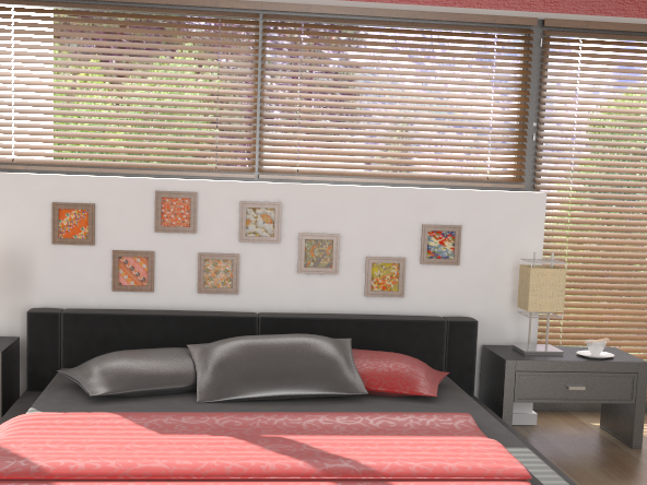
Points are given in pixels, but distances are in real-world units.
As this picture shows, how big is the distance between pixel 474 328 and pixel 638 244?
118 cm

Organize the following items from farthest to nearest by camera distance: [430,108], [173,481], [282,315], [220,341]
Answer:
1. [430,108]
2. [282,315]
3. [220,341]
4. [173,481]

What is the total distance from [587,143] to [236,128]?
1863mm

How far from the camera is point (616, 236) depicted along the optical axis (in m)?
5.25

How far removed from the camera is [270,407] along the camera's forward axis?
3863 millimetres

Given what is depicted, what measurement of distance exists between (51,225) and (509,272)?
2274 mm

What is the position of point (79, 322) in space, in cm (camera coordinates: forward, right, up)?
(452, -114, -38)

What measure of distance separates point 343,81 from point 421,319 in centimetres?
133

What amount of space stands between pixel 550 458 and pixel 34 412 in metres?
2.28

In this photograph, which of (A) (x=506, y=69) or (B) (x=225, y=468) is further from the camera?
(A) (x=506, y=69)

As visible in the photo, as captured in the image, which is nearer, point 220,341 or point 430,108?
point 220,341

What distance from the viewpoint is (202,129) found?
16.5 feet

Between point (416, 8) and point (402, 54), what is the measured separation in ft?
0.78

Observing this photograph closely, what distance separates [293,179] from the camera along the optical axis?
5026 mm

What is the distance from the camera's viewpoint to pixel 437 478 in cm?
293

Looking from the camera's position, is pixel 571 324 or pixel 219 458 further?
pixel 571 324

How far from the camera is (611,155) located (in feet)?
17.2

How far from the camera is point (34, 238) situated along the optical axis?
4.65m

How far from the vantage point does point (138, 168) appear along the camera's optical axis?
4983 millimetres

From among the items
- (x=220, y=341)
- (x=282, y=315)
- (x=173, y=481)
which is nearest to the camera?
(x=173, y=481)

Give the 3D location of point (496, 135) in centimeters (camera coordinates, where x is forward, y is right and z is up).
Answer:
(521, 92, 57)

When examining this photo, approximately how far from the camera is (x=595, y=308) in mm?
5340

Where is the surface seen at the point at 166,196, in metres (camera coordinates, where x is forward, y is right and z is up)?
(4.70, -0.76, 0.22)
